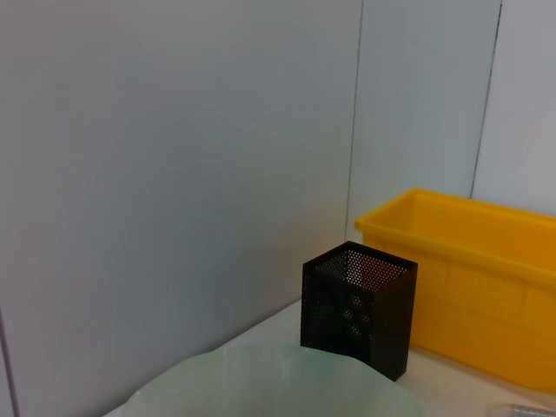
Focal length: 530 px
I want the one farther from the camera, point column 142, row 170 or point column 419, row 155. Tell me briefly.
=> Point column 419, row 155, by depth.
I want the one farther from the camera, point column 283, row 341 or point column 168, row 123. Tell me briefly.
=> Point column 283, row 341, by depth.
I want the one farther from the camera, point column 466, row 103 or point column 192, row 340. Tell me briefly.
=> Point column 466, row 103, by depth.
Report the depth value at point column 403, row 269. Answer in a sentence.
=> I'd say 46.1 cm.
